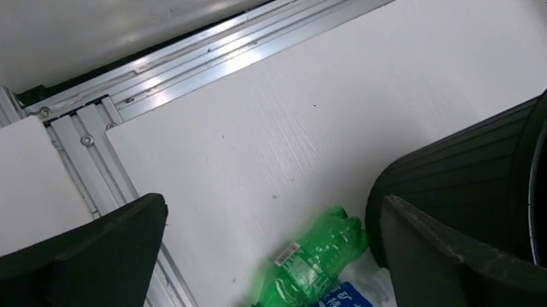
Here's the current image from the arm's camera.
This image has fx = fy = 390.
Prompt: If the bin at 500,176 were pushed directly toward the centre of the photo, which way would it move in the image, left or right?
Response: Left.

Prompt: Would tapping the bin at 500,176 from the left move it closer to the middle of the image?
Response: No.

